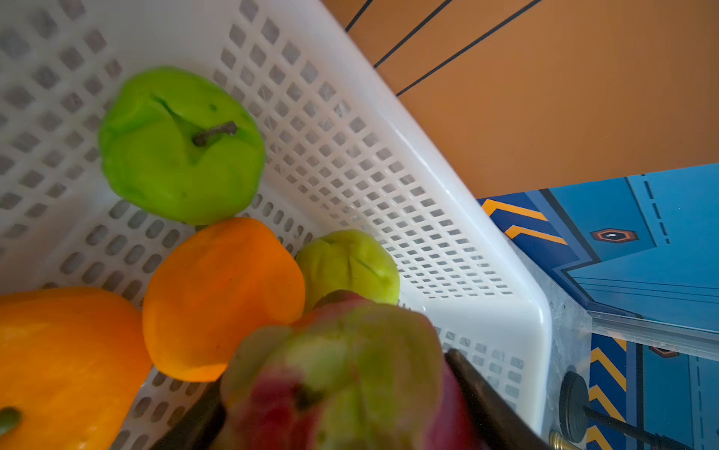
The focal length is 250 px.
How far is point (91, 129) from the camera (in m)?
0.116
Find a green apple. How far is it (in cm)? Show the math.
Pixel: (180, 144)
Opposite edges: (149, 212), (217, 85)
Size in the image = sqrt((217 - 149)**2 + (212 - 85)**2) = 144 px
Actual size ~ 6.2 cm
Distance = focal length * actual size / size in the image = 250 * 6.2 / 144 = 10.8 cm
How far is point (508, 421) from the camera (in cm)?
5.5
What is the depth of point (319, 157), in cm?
15.4
